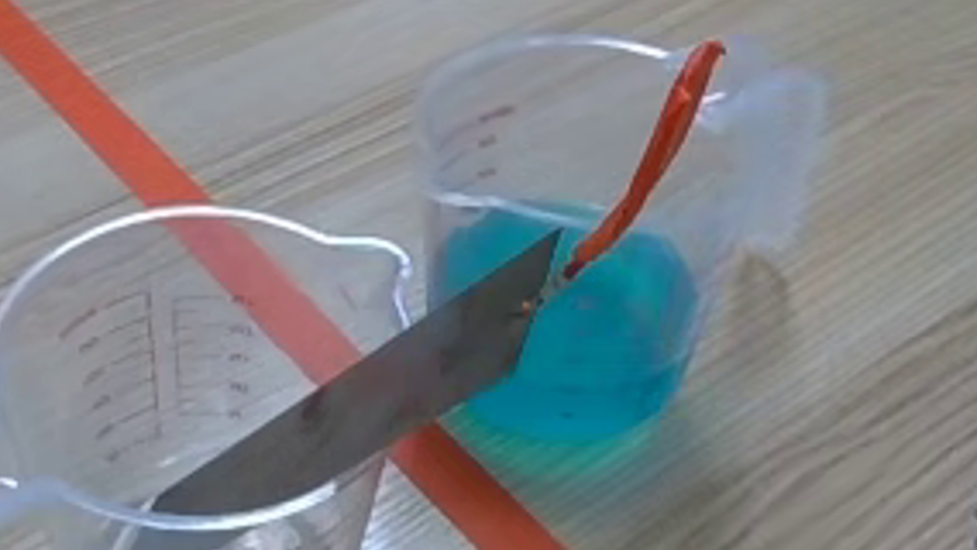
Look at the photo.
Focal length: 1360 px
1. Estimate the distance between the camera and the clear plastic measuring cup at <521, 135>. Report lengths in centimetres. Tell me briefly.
Its depth is about 39.7 cm.
